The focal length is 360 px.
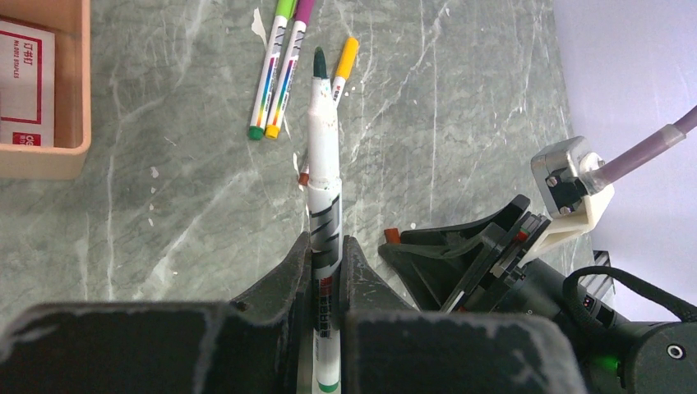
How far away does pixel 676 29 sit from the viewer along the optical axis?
0.564 m

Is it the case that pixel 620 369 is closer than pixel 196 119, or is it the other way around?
pixel 620 369

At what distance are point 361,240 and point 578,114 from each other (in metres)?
0.614

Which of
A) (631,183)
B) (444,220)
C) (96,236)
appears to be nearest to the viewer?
(96,236)

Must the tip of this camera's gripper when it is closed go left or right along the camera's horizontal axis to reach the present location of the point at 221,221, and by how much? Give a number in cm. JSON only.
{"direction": "left", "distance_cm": 8.0}

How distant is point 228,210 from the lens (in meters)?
0.246

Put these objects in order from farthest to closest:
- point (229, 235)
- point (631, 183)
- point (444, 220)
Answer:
point (631, 183) > point (444, 220) > point (229, 235)

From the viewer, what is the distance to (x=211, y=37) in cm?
24.6

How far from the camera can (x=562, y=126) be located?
0.622 metres

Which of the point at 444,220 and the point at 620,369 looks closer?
the point at 620,369

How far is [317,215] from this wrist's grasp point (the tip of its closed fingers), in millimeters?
51

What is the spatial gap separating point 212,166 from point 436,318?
233mm

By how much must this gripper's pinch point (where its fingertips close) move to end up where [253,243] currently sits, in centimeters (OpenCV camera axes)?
(-6.2, 1.4, 10.7)

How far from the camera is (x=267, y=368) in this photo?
5.0 centimetres

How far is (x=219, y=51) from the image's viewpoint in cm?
24.9

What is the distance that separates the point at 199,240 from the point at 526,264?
21.6cm

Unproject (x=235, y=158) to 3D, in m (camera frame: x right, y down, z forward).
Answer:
(-0.079, -0.029, 0.252)

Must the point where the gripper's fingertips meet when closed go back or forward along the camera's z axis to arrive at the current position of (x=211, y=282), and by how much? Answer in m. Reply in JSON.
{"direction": "forward", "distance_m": 0.086}

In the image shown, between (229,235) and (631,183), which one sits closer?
(229,235)

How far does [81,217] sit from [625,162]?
30.5cm

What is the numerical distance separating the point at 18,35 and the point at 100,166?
0.230 ft

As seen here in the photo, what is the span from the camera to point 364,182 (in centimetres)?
32.5

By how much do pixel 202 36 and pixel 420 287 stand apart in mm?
246

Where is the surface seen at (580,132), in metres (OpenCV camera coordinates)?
(0.462, -0.132, 0.696)

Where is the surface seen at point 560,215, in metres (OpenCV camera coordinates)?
(0.122, 0.009, 0.202)

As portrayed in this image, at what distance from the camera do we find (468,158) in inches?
16.99

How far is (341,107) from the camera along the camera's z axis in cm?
31.5
